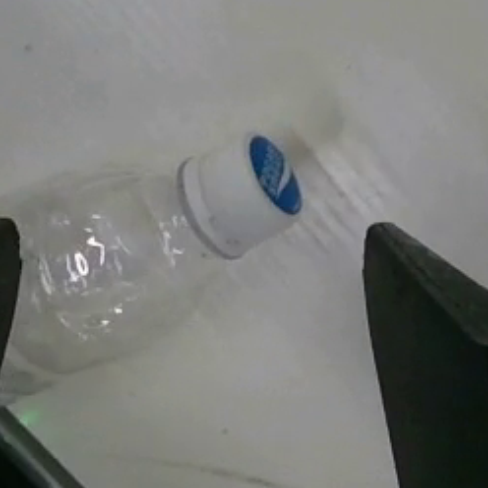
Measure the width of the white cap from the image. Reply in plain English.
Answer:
31 mm wide.
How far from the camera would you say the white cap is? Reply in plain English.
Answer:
About 208 mm from the camera.
